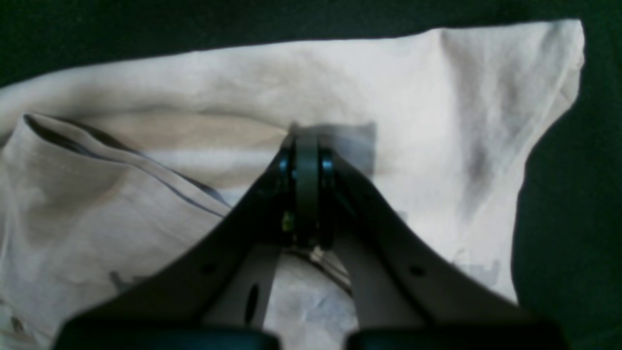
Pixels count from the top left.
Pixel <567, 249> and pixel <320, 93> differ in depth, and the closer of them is pixel <320, 93>.
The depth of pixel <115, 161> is 116 millimetres.
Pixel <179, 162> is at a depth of 120 millimetres.
